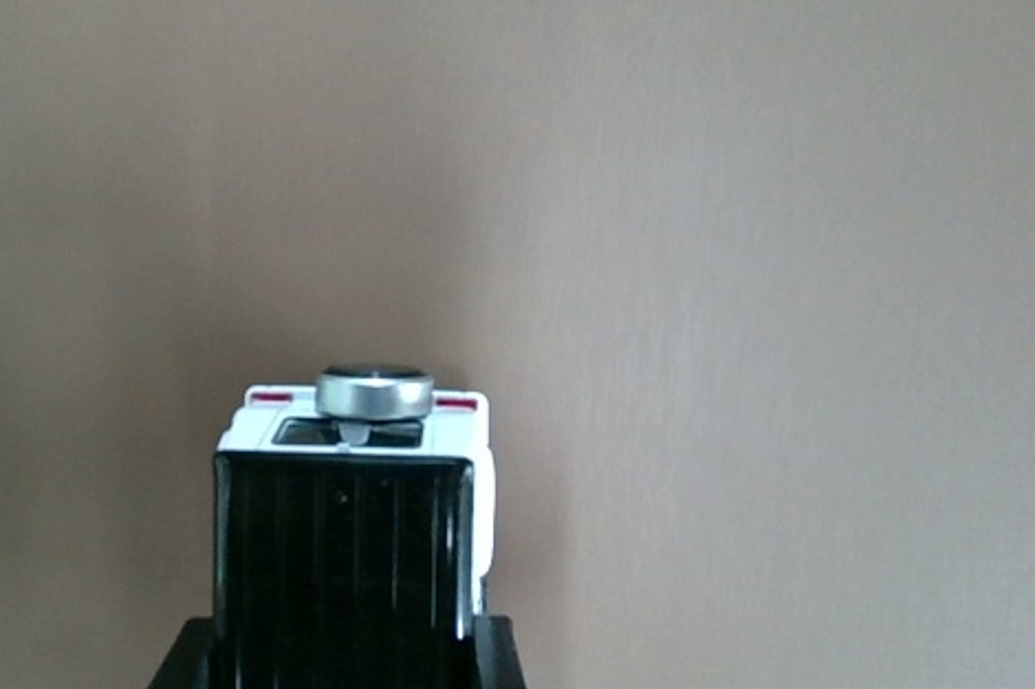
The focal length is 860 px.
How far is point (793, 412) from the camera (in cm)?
17.8
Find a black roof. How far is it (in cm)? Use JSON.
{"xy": [342, 626], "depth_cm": 13.2}
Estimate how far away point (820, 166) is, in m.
0.174
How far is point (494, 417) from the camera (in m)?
0.182
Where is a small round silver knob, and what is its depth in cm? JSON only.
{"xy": [373, 392], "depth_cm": 14.1}
